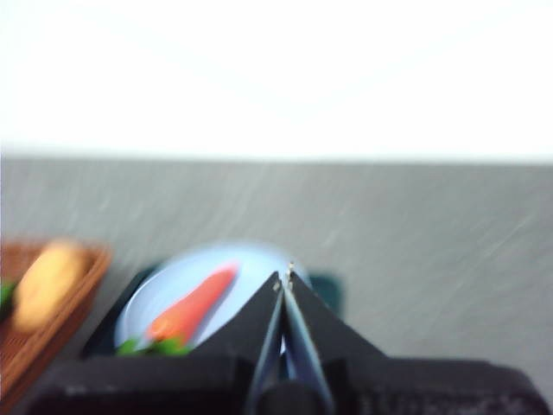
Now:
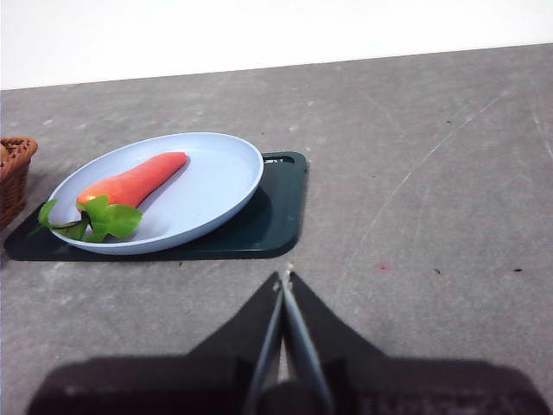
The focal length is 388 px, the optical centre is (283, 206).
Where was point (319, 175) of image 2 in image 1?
[355, 300]
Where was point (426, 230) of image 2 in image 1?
hidden
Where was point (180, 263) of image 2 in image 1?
hidden
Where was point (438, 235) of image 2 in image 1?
hidden
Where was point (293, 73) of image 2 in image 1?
[326, 164]
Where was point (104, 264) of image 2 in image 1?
hidden
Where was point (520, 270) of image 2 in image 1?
out of view
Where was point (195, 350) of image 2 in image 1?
on the gripper
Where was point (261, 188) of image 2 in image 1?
hidden
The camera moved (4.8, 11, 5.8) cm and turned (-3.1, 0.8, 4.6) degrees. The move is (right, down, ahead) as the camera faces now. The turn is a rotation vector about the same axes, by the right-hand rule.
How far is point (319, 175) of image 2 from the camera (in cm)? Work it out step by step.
Match in image 1: (355, 300)
Lens distortion: small
Without the rotation = (355, 300) rotated by (3.1, -0.8, -4.6) degrees = (355, 272)
Disparity in y = 272 - 175 = 97 px
Pixels from centre = 272 - 206 = 66 px
Depth = (focal length * move down - pixels from centre * move ahead) / disparity = (388 * 11 - 66 * 5.8) / 97 = (4268 - 382.8) / 97 = 3885.2 / 97 = 40.1 cm
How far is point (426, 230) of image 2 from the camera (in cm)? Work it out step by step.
Match in image 1: hidden, so can't triangulate
Depth: about 31.4 cm
